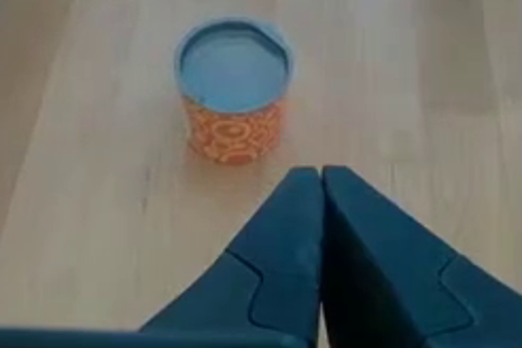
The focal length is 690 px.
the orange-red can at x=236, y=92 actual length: 83 mm
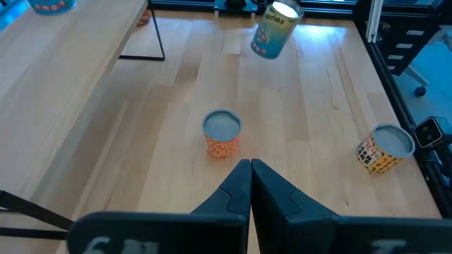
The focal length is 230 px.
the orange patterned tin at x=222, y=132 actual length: 84 mm
